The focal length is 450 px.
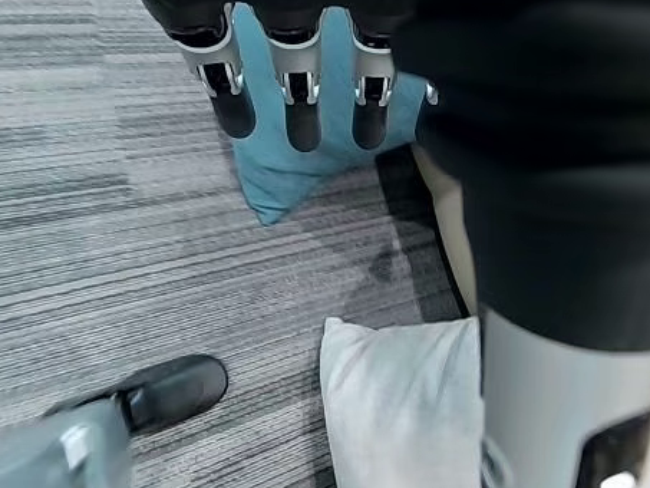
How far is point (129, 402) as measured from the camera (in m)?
0.52

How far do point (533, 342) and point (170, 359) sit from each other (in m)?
0.56

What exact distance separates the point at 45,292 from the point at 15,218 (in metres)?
0.10

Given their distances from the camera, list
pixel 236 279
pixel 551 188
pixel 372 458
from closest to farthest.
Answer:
1. pixel 551 188
2. pixel 372 458
3. pixel 236 279

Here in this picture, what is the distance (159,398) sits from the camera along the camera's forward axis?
52.3 centimetres

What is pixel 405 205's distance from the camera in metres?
0.73

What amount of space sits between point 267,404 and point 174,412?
4.51 inches

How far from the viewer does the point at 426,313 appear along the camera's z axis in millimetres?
683

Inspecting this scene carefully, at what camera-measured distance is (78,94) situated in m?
0.63

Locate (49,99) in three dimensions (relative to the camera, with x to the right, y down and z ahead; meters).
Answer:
(-0.371, -0.195, 0.615)

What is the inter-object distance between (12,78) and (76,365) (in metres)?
0.39

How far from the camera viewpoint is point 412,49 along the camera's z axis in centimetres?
6.1

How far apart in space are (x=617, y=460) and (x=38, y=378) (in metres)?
0.61

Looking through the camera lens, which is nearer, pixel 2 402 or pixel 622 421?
pixel 622 421

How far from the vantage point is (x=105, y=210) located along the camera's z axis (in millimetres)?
592

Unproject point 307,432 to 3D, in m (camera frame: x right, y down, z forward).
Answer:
(-0.022, 0.246, 0.583)

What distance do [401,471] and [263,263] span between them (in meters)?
0.32

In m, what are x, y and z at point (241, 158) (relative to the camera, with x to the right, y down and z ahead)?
(-0.111, -0.114, 0.604)

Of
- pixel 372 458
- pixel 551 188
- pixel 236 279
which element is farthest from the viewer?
pixel 236 279

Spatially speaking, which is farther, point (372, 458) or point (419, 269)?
point (419, 269)

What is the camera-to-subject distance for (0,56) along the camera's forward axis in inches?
24.25

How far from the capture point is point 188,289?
1.932 feet

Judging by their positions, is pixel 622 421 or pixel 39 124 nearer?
pixel 622 421
